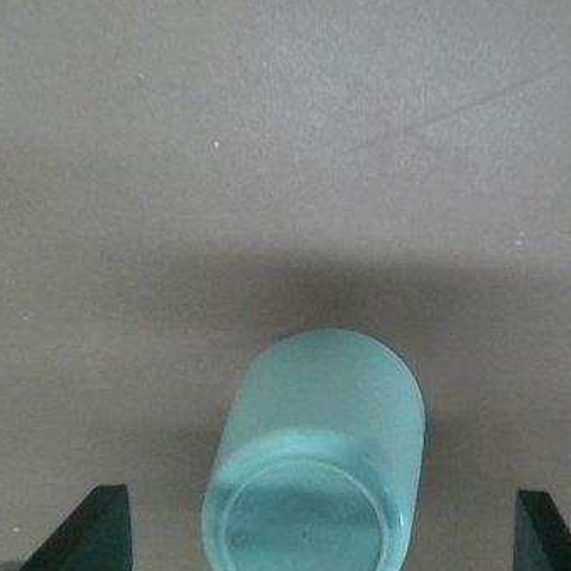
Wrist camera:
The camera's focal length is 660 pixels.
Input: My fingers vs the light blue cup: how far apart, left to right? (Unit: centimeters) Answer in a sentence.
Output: Taken left-right from the claw, the light blue cup is located 0.5 centimetres left.
